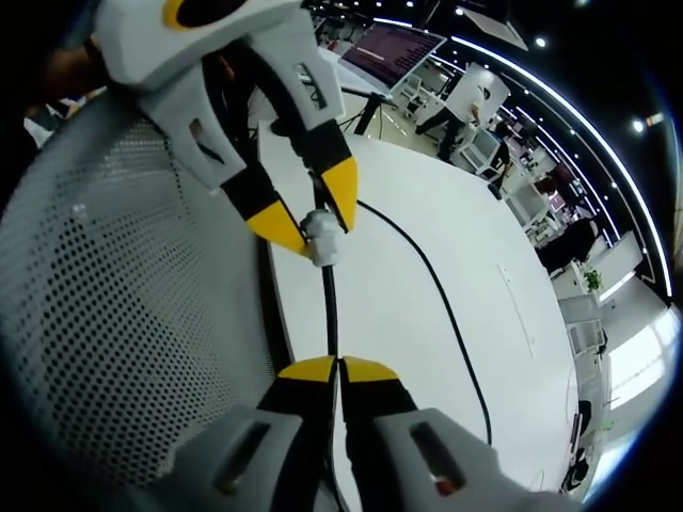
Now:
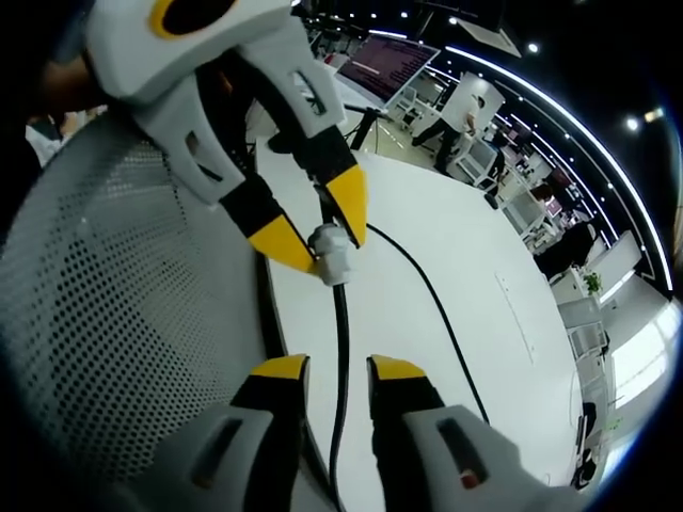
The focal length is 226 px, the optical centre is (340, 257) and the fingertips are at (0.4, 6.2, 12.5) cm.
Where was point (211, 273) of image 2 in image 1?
[213, 257]
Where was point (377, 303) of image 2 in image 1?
[376, 286]
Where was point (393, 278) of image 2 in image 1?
[394, 262]
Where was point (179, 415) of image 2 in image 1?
[181, 405]
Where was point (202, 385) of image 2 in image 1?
[203, 373]
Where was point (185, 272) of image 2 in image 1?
[186, 257]
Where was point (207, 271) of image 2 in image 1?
[208, 255]
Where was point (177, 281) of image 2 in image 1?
[178, 265]
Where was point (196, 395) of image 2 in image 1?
[198, 383]
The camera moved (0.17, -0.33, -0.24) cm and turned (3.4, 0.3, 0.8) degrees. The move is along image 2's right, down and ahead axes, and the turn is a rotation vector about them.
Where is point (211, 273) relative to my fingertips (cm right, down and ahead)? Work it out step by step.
Same point in image 1: (213, 257)
Lens distortion: too large to triangulate
Estimated depth: about 25.2 cm
Right of the camera: about -16.3 cm
Down from the camera: about 2.0 cm
From the fingertips = (right, down, depth) - fingertips = (-16.3, 2.0, 25.2) - (0.4, 6.2, 12.5) = (-16.7, -4.2, 12.7) cm
Between the fingers? no
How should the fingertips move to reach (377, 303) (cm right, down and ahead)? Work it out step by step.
Same point in image 1: (376, 286)
Lens distortion: small
Without the rotation = (376, 286) rotated by (-3.4, -0.3, -0.8) degrees = (376, 299)
Shift in y = 299 - 303 = -4 px, too small to triangulate
Estimated depth: about 32.3 cm
Right of the camera: about 5.4 cm
Down from the camera: about 6.7 cm
From the fingertips = (right, down, depth) - fingertips = (5.4, 6.7, 32.3) - (0.4, 6.2, 12.5) = (5.0, 0.5, 19.8) cm
Between the fingers? no
